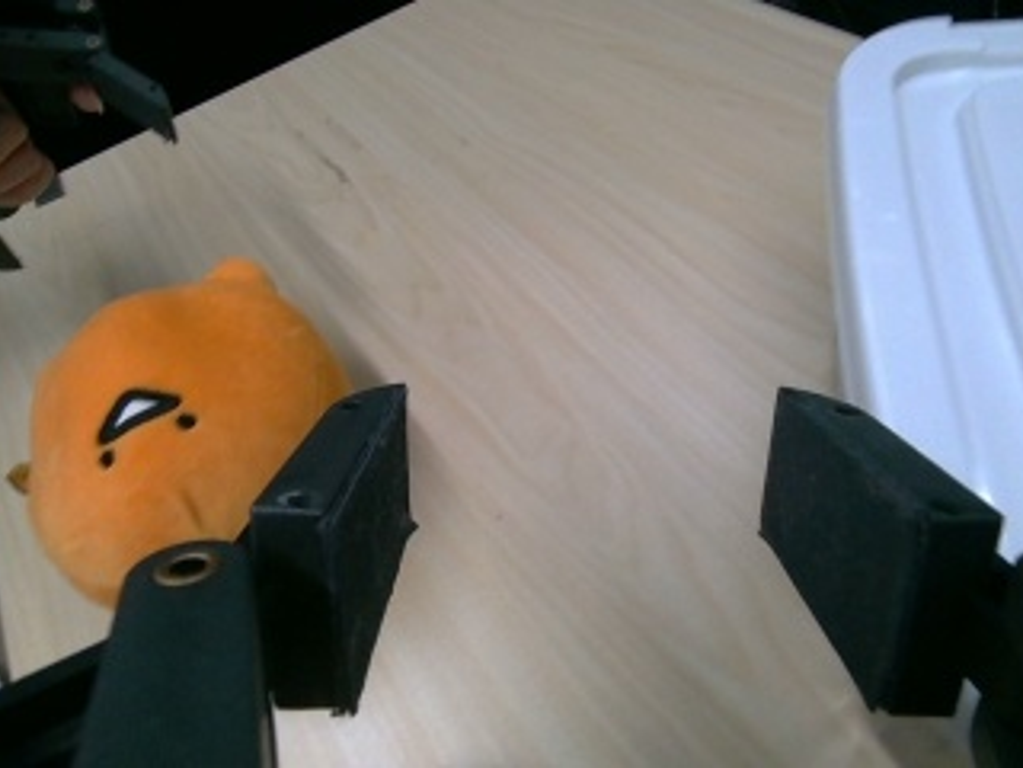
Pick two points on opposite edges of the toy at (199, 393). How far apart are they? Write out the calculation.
Real size ≈ 11.9 cm
Opposite edges: (40, 536), (295, 309)
Apparent size = sqrt((295 - 40)^2 + (536 - 309)^2) = 341 px
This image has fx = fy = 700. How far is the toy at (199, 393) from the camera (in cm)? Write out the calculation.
Distance from the camera = focal length * real size / apparent size = 700 * 11.9 / 341 = 24.4 cm
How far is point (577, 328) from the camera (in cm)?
35.5
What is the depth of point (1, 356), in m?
0.421
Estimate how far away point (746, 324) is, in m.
0.337
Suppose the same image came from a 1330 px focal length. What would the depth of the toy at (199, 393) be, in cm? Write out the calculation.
Distance from the camera = focal length * real size / apparent size = 1330 * 11.9 / 341 = 46.4 cm
